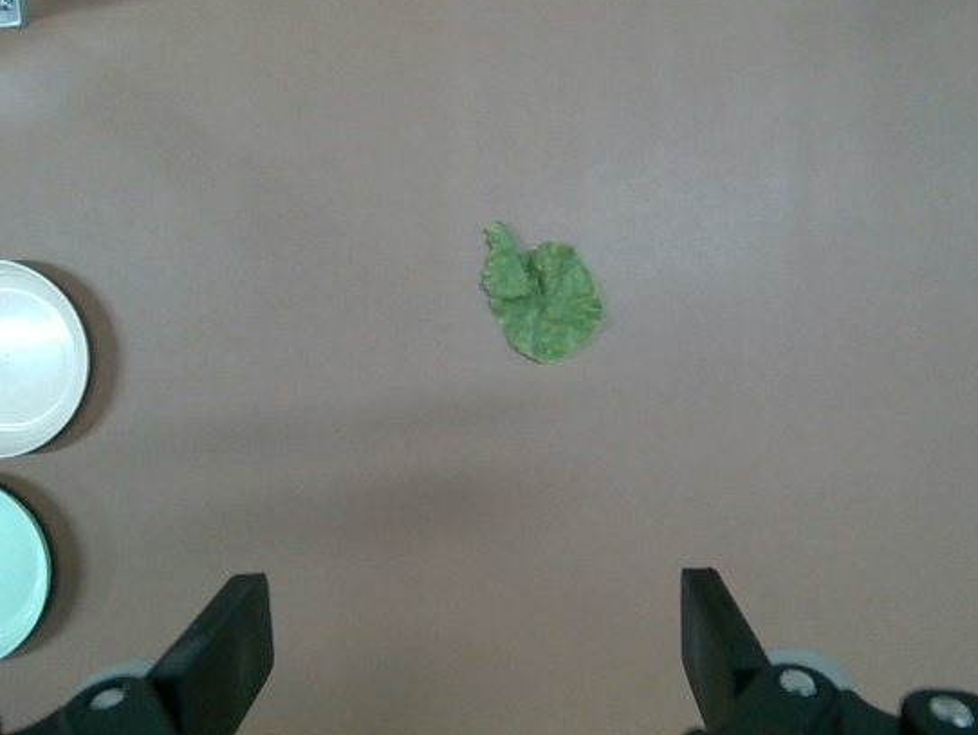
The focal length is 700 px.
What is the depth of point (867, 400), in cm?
68.4
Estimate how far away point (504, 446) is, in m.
0.699
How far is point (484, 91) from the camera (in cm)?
68.8
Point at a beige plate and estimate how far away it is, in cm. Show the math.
Pixel: (11, 356)
Edge pixels: (16, 262), (16, 455)
Size in pixels = 455 - 262 = 193 px
Physical size: about 19.3 cm
Distance from the camera = focal length * physical size / size in pixels = 700 * 19.3 / 193 = 70.0 cm
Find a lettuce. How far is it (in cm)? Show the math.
Pixel: (545, 298)
Edge pixels: (508, 230), (573, 351)
Size in pixels = sqrt((573 - 508)^2 + (351 - 230)^2) = 137 px
Physical size: about 13.5 cm
Distance from the camera = focal length * physical size / size in pixels = 700 * 13.5 / 137 = 69.0 cm
